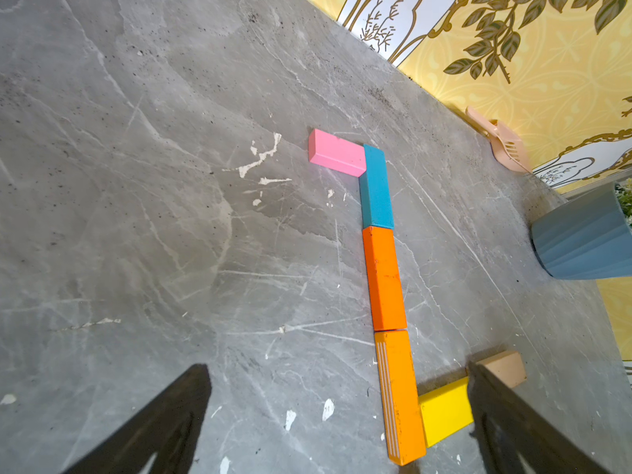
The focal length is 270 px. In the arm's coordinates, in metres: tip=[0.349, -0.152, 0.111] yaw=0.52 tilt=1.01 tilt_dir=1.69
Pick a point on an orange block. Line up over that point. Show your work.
Orange block: at (385, 290)
Where the gripper would land: (251, 370)
Gap right in the image ≈ 0.110 m
Gap up in the image ≈ 0.059 m
Image right, in the arm's axes = (cos(yaw), sin(yaw)) = (cos(0.52), sin(0.52)) = (0.868, 0.497)
Image up, in the arm's axes = (-sin(yaw), cos(yaw)) = (-0.497, 0.868)
Move = gap right * image right + gap up * image up = 0.110 * (0.868, 0.497) + 0.059 * (-0.497, 0.868) = (0.066, 0.106) m
Target = tip + move = (0.349, -0.152) + (0.066, 0.106) = (0.415, -0.046) m
Distance to move = sqrt(0.066^2 + 0.106^2) = 0.125 m
Lined up before the move (within 0.02 m)? 0.125 >= 0.02, so no
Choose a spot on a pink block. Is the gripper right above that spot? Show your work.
Pink block: at (332, 152)
Where the gripper would land: (251, 370)
Gap right in the image ≈ 0.053 m
Gap up in the image ≈ 0.178 m
Image right, in the arm's axes = (cos(yaw), sin(yaw)) = (cos(0.52), sin(0.52)) = (0.868, 0.497)
Image up, in the arm's axes = (-sin(yaw), cos(yaw)) = (-0.497, 0.868)
Move = gap right * image right + gap up * image up = 0.053 * (0.868, 0.497) + 0.178 * (-0.497, 0.868) = (-0.042, 0.181) m
Target = tip + move = (0.349, -0.152) + (-0.042, 0.181) = (0.307, 0.029) m
Distance to move = sqrt((-0.042)^2 + 0.181^2) = 0.186 m
Lined up (within 0.02 m)? 0.186 >= 0.02, so no
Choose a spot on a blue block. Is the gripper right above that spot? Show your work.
Blue block: at (375, 185)
Where the gripper would land: (251, 370)
Gap right in the image ≈ 0.104 m
Gap up in the image ≈ 0.160 m
Image right, in the arm's axes = (cos(yaw), sin(yaw)) = (cos(0.52), sin(0.52)) = (0.868, 0.497)
Image up, in the arm's axes = (-sin(yaw), cos(yaw)) = (-0.497, 0.868)
Move = gap right * image right + gap up * image up = 0.104 * (0.868, 0.497) + 0.160 * (-0.497, 0.868) = (0.011, 0.191) m
Target = tip + move = (0.349, -0.152) + (0.011, 0.191) = (0.360, 0.039) m
Distance to move = sqrt(0.011^2 + 0.191^2) = 0.191 m
Lined up (within 0.02 m)? 0.191 >= 0.02, so no
